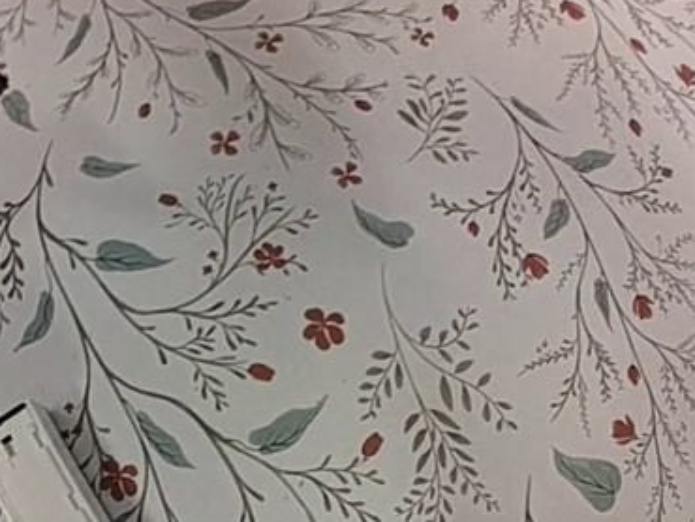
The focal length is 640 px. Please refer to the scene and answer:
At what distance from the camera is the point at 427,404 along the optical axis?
235 millimetres

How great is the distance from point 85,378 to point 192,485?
0.191ft

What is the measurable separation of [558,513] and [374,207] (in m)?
0.143

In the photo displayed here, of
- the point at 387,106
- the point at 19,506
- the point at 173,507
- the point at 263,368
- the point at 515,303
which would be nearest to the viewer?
the point at 19,506

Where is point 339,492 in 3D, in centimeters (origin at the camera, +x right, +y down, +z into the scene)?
(-0.2, 8.3, 21.9)

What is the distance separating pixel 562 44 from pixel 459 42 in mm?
59

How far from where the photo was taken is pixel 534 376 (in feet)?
0.799

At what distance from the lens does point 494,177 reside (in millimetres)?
278

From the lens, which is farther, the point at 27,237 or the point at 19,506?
the point at 27,237

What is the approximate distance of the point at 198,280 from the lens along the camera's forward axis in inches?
9.67

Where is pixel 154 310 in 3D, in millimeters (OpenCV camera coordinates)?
(-74, 19, 239)

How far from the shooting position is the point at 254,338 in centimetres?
23.8

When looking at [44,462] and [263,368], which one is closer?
[44,462]

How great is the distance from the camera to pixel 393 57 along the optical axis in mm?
300

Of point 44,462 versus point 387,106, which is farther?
point 387,106

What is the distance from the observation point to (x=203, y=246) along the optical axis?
0.251 m

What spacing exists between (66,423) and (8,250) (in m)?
0.080

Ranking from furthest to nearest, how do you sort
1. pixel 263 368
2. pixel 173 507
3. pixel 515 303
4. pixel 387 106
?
pixel 387 106 > pixel 515 303 > pixel 263 368 > pixel 173 507

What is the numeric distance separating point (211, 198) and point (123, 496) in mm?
124

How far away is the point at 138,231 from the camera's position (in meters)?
0.251

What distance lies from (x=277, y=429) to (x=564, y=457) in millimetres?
112

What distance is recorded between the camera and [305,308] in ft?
0.804

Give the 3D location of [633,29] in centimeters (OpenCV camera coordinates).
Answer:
(16.6, -13.5, 33.1)
